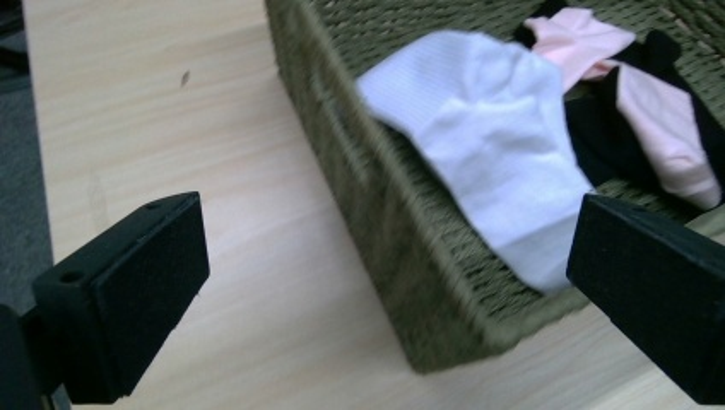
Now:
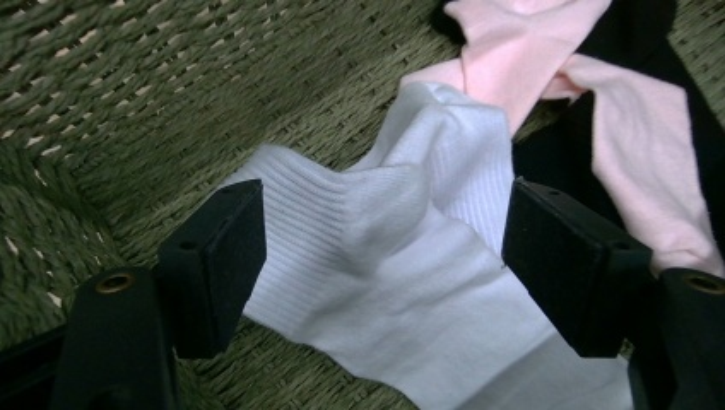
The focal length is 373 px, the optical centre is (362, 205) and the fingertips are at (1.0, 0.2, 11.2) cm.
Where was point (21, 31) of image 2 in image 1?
out of view
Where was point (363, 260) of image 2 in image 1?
[471, 92]
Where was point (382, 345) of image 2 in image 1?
[469, 165]
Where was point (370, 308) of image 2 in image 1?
[468, 128]
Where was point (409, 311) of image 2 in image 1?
[491, 143]
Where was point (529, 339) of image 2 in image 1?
[569, 203]
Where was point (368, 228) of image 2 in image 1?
[478, 70]
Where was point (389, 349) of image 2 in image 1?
[473, 171]
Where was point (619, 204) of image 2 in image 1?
[633, 123]
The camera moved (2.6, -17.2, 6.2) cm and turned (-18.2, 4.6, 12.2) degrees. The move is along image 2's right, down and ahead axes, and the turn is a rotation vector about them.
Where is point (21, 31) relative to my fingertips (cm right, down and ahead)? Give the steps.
In image 1: out of view, so can't triangulate
Depth ≈ 12.0 cm
Right of the camera = (x - centre x) · depth / focal length = (21 - 362) · 12.0 / 373 = -11.0 cm
Down from the camera = (y - centre y) · depth / focal length = (31 - 205) · 12.0 / 373 = -5.6 cm
From the fingertips = (right, down, depth) - fingertips = (-11.0, -5.6, 12.0) - (1.0, 0.2, 11.2) = (-12.0, -5.8, 0.8) cm
Between the fingers? no
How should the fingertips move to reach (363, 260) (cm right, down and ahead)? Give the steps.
In image 1: (471, 92)
Lens distortion: small
Corrected for the turn = (471, 92) rotated by (18.2, -4.6, -12.2) degrees = (411, -74)
Disparity in y = -74 - 260 = -334 px
Pixels from centre = -74 - 205 = -279 px
Depth = (focal length · move down - pixels from centre · move ahead) / disparity = (373 · (-17.2) - (-279) · 6.2) / (-334) = (-6415.6 - (-1729.8)) / (-334) = -4685.8 / (-334) = 14.0 cm
Right of the camera = (x - centre x) · depth / focal length = (363 - 362) · 14.0 / 373 = 0.0 cm
Down from the camera = (y - centre y) · depth / focal length = (260 - 205) · 14.0 / 373 = 2.1 cm
From the fingertips = (right, down, depth) - fingertips = (0.0, 2.1, 14.0) - (1.0, 0.2, 11.2) = (-1.0, 1.9, 2.8) cm
Between the fingers? no
